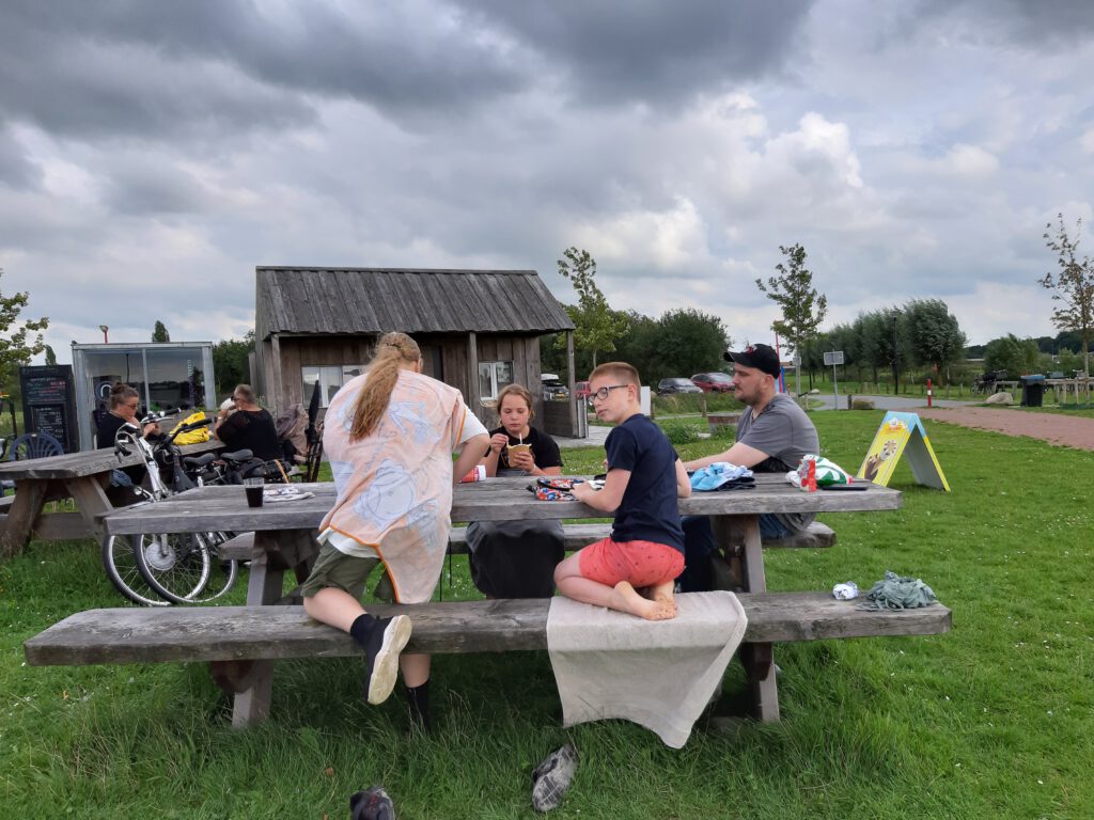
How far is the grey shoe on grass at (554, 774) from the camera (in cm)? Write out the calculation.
Edges: (571, 743), (535, 810)
Physical size ≈ 27.2 cm
Size in pixels = sqrt((571 - 535)^2 + (810 - 743)^2) = 76 px
Focal length ≈ 750 px
Distance = focal length * physical size / size in pixels = 750 * 27.2 / 76 = 268.4 cm
